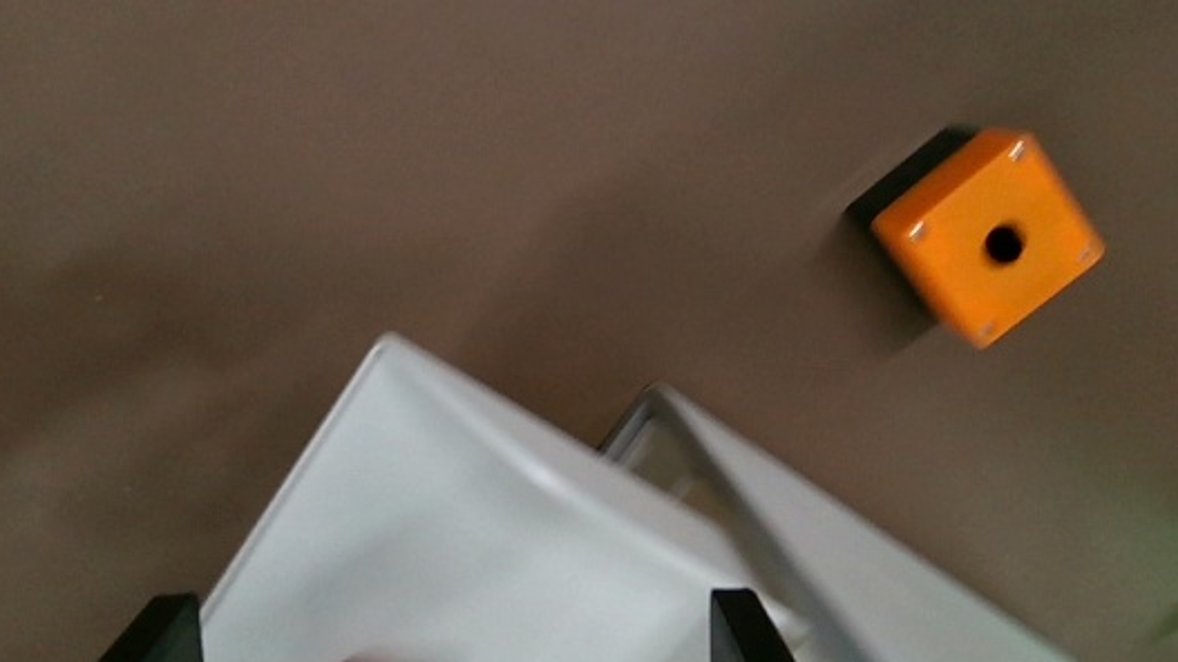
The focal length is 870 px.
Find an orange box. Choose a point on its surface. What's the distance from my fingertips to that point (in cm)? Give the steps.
Where the fingertips would meet: pixel (455, 605), depth ≈ 16.4 cm
Orange box: pixel (986, 235), depth ≈ 41.6 cm
Ahead = object depth - fingertip depth = 41.6 - 16.4 = 25.2 cm
Right of the fingertips ≈ 24.0 cm
Down from the fingertips ≈ -8.6 cm
Straight-line distance = √(ahead² + right² + down²) = √(25.2² + 24.0² + (-8.6)²) = 35.8 cm
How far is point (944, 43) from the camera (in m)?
0.448
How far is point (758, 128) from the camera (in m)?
0.453
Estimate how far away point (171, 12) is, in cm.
41.8
